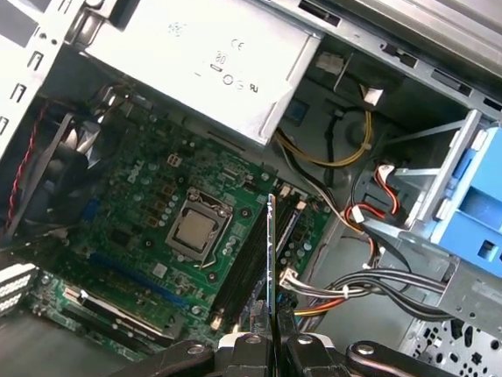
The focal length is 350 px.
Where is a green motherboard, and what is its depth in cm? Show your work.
Pixel: (173, 216)
Edge pixels: (106, 346), (231, 149)
Size in the image = sqrt((231 - 106)^2 + (346 - 149)^2) = 233 px
True size: about 24.4 cm
Distance = focal length * true size / size in the image = 350 * 24.4 / 233 = 36.7 cm
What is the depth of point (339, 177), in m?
0.374
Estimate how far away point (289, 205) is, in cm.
34.9
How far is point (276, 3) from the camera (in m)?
0.212
